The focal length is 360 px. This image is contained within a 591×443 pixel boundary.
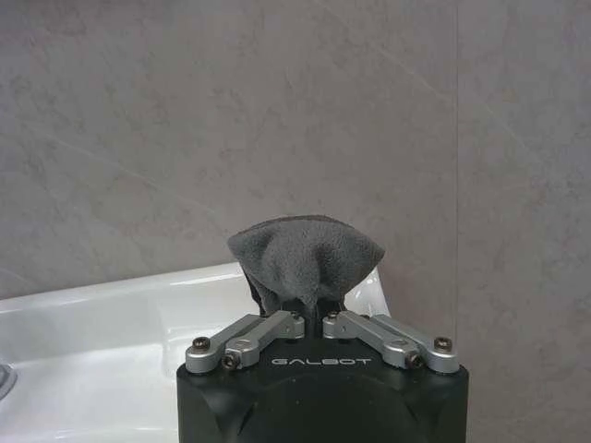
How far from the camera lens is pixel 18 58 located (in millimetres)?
294

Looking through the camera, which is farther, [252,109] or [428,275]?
[428,275]

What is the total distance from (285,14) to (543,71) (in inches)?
8.53

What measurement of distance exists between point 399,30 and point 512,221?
0.705ft

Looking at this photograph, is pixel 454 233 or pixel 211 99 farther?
pixel 454 233

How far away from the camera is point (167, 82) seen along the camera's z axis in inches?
11.83

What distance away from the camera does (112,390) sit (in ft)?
1.133

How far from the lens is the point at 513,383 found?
17.85 inches

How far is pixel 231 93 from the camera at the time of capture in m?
0.304

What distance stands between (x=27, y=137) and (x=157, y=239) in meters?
0.145

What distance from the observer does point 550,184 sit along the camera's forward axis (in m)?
0.336

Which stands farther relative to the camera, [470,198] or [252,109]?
[470,198]

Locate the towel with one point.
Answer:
(307, 260)

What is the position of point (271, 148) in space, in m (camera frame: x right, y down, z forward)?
(-0.016, -0.068, 0.324)

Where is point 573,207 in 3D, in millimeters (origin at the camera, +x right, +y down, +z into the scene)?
(277, -16, 346)

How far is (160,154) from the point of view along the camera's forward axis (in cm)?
32.7

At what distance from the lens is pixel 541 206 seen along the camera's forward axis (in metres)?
0.346

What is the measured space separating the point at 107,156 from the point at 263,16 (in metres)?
0.184
